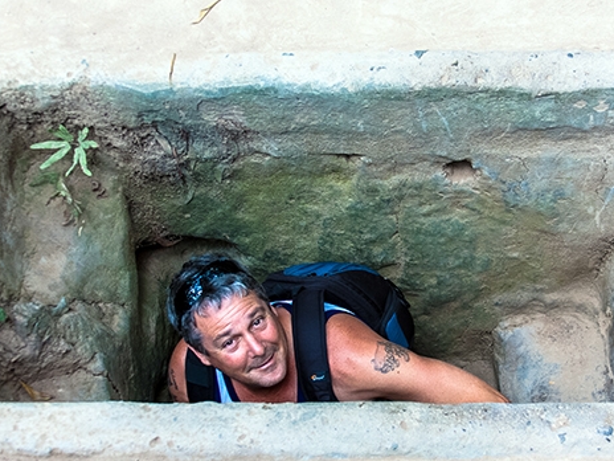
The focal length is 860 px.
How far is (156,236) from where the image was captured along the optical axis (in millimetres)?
3084

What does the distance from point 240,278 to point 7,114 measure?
807mm

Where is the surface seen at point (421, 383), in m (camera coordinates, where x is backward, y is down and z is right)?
(-2.45, 0.44, 0.33)

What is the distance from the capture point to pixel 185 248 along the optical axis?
3.21m

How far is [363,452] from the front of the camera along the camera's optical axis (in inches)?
74.6

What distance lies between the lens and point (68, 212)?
2.70 meters

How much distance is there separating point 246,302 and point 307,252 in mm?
685

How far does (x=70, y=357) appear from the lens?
8.60ft

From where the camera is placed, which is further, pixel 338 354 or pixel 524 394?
pixel 524 394

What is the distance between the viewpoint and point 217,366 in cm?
262

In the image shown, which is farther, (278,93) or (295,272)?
(295,272)

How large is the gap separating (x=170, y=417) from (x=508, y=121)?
1.27 m

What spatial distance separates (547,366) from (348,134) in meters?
1.29

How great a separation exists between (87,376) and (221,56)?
1.04 meters

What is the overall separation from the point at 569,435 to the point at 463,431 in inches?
9.2

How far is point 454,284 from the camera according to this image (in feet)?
10.4

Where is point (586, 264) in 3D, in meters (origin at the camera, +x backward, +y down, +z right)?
(-3.00, 0.12, 0.99)

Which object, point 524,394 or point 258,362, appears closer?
point 258,362

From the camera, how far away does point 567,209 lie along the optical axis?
109 inches

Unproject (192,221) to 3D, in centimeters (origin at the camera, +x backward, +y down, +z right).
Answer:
(-304, -3, -40)

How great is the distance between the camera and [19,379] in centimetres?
250
